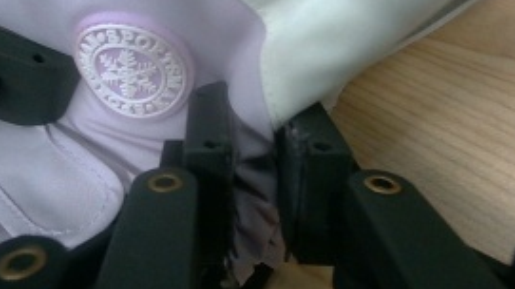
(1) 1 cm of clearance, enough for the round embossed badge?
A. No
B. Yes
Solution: A
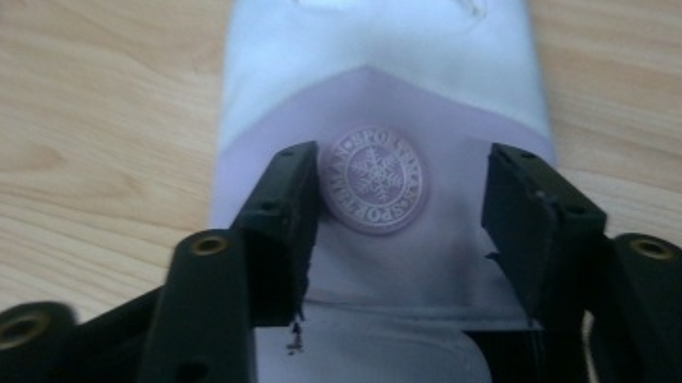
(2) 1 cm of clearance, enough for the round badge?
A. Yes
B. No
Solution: B
